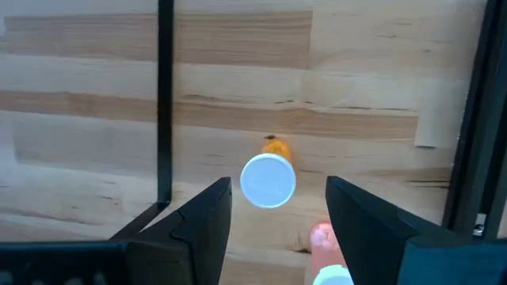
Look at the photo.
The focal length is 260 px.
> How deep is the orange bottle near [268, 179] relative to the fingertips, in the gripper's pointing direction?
1.2 cm along the approach axis.
